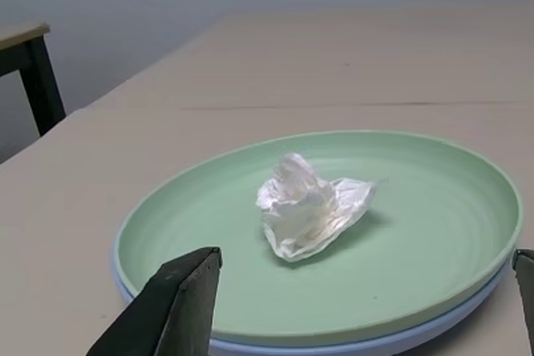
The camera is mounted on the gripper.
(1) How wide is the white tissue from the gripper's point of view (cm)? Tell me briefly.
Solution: 4.5 cm wide.
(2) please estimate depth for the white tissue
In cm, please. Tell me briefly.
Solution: 24.4 cm.
